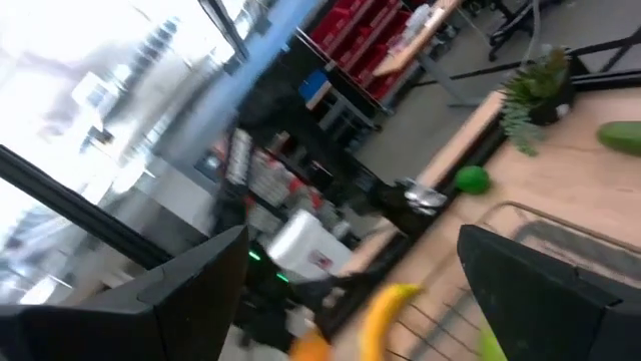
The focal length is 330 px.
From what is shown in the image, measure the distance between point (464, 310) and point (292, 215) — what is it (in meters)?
2.335

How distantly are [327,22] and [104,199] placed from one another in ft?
11.932

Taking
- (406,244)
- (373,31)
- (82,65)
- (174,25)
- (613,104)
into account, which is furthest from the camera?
(373,31)

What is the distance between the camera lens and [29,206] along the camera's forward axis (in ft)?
10.773

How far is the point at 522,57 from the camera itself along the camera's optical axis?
8.394 ft

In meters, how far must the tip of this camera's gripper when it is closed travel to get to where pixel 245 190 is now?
0.429

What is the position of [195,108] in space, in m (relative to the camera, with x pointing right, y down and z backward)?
(-1.700, -0.996, -4.369)

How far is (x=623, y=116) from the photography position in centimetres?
45.5

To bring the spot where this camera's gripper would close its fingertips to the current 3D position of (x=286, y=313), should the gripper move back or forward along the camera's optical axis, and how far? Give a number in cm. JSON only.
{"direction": "forward", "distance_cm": 39.6}

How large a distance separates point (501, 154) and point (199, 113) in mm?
4354

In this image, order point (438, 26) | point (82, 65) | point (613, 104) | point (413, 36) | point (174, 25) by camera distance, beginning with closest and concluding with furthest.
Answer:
point (613, 104)
point (438, 26)
point (413, 36)
point (82, 65)
point (174, 25)

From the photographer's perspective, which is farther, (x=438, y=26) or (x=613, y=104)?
(x=438, y=26)

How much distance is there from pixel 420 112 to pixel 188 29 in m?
2.862

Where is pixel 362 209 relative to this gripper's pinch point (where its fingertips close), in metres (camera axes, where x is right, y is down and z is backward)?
(0.070, 0.034, -0.536)

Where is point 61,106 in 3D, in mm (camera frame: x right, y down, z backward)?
(-2559, -745, -3156)

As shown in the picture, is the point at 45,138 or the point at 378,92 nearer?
the point at 45,138

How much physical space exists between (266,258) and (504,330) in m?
0.448

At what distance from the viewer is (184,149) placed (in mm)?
4433

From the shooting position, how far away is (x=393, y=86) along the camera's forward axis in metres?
4.279

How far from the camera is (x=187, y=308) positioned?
0.223 feet

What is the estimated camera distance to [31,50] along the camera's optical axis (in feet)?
8.264

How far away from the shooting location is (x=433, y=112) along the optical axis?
10.683 feet

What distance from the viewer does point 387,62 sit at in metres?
2.695

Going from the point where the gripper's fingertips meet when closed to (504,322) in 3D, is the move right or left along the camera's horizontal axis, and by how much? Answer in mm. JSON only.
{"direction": "right", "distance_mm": 37}

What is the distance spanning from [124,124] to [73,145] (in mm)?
594

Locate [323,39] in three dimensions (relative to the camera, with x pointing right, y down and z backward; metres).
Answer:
(0.019, -1.818, -4.114)

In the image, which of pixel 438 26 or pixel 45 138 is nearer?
pixel 438 26
